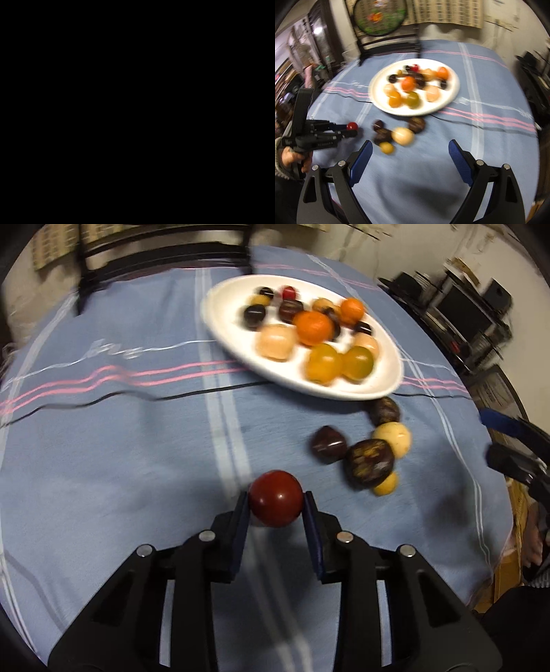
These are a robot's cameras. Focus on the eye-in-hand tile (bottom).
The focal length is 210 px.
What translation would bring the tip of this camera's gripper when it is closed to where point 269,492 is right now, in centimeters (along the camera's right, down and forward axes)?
(-0.3, -0.8, -2.1)

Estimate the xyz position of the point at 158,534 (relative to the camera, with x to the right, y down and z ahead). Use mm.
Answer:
(-79, 63, 118)

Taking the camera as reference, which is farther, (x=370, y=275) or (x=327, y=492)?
(x=370, y=275)

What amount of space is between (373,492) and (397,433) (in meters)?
0.06

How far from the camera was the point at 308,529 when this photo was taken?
0.10 m

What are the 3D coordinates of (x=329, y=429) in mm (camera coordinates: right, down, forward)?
(45, -10, 169)

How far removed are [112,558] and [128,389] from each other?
5.57 inches

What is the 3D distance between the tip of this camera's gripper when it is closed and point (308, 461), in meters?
0.05

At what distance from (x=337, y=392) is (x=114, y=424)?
0.617 feet

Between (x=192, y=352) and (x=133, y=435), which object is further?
(x=192, y=352)

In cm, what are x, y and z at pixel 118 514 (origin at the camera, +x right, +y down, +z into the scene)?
(-11.2, 5.2, 11.4)

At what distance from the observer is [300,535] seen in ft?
0.47

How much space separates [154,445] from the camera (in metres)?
0.14

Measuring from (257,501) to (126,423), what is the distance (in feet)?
0.41

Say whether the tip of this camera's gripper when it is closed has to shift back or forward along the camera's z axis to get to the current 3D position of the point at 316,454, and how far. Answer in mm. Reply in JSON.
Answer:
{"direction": "forward", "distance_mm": 43}

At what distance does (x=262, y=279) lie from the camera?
0.25 meters

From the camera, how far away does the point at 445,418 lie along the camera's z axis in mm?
249

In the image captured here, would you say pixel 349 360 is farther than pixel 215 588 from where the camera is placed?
Yes

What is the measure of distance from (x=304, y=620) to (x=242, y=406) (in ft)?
0.59

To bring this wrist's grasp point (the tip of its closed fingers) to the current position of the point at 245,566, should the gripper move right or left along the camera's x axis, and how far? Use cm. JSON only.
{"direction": "left", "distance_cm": 1.9}

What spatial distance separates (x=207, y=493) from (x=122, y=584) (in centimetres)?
9.6

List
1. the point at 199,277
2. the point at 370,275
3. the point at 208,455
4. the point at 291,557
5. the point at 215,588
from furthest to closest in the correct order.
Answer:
the point at 370,275
the point at 199,277
the point at 208,455
the point at 291,557
the point at 215,588

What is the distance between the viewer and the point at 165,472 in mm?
138

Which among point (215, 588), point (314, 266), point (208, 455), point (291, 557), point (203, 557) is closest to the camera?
point (203, 557)

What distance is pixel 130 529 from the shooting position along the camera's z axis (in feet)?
0.37

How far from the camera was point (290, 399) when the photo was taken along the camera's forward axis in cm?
19.6

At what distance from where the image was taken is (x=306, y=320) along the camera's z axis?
0.671 feet
